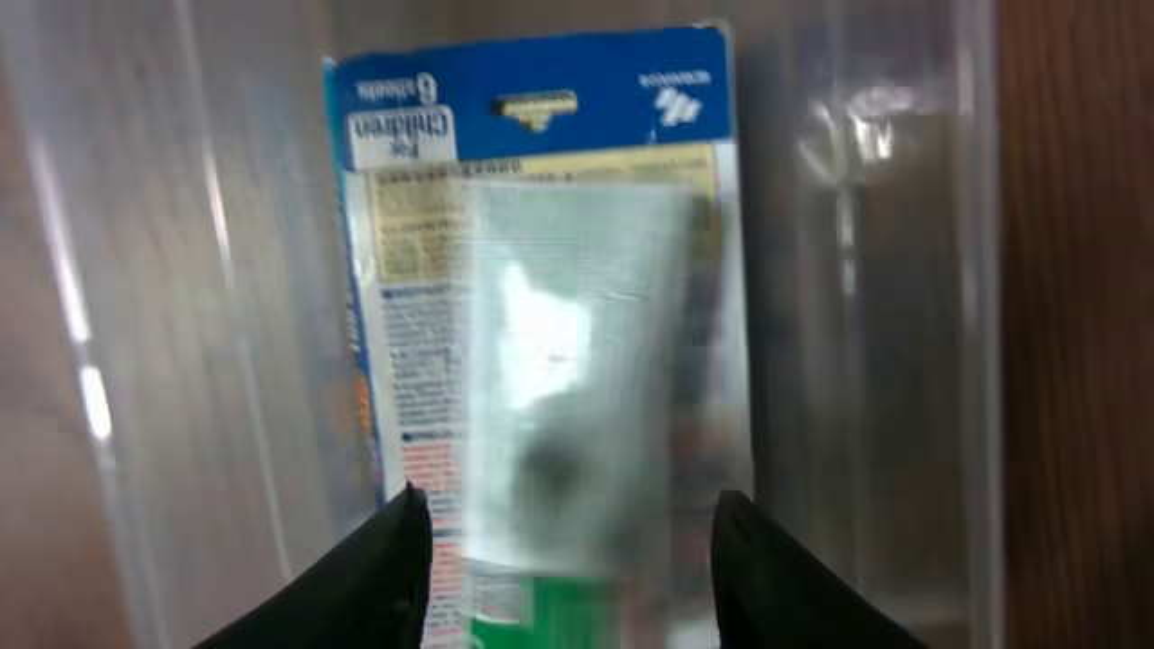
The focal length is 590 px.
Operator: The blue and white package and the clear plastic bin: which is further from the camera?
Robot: The clear plastic bin.
